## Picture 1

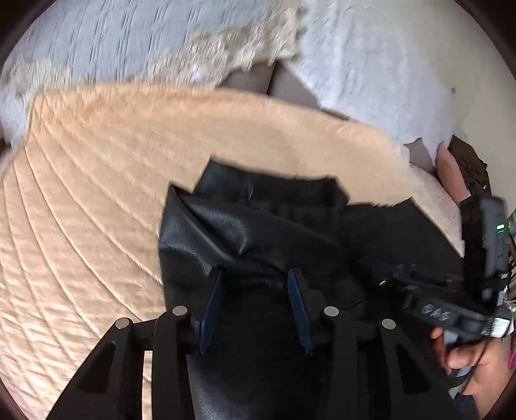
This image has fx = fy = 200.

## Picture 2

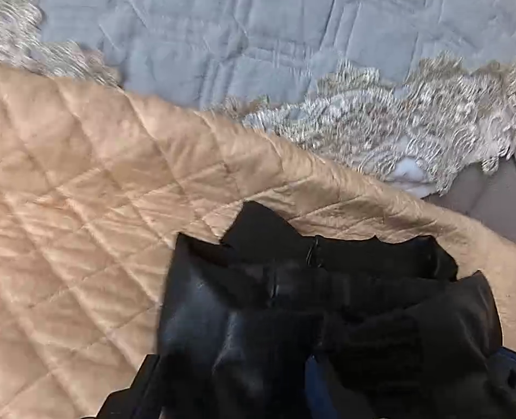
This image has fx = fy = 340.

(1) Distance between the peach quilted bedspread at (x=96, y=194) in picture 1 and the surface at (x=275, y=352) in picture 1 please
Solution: 20 cm.
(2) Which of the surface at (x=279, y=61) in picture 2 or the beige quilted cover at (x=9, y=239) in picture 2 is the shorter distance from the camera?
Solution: The beige quilted cover at (x=9, y=239) in picture 2.
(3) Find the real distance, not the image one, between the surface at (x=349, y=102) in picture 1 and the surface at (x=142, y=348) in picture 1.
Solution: 58 cm.
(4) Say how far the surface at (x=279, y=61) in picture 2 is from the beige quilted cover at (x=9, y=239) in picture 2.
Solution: 17 cm.
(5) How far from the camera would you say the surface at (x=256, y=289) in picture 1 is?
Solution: 12 cm.
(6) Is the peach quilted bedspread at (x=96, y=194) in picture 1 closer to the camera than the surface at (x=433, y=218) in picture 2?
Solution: Yes.
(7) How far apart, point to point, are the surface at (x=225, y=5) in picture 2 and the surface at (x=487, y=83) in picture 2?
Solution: 21 cm.
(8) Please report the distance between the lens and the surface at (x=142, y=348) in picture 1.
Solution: 6 cm.
